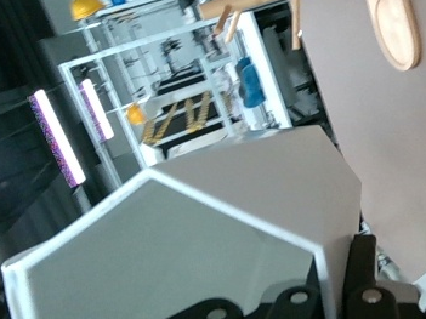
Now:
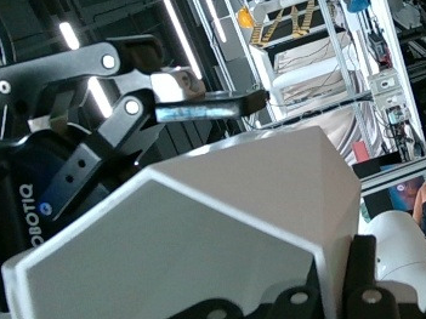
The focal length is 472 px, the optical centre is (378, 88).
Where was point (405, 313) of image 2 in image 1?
on the gripper
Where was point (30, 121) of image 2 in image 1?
out of view
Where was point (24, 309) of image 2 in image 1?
moved
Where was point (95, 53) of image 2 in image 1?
hidden
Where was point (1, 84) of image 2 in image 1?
out of view
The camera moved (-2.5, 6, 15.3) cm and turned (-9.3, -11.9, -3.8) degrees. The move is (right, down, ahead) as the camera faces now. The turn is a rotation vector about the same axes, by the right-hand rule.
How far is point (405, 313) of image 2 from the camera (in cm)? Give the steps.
Match in image 1: it moves with the camera, so can't triangulate
Depth ≈ 11.7 cm
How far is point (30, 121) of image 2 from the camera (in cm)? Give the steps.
Match in image 1: out of view, so can't triangulate
Depth ≈ 23.3 cm
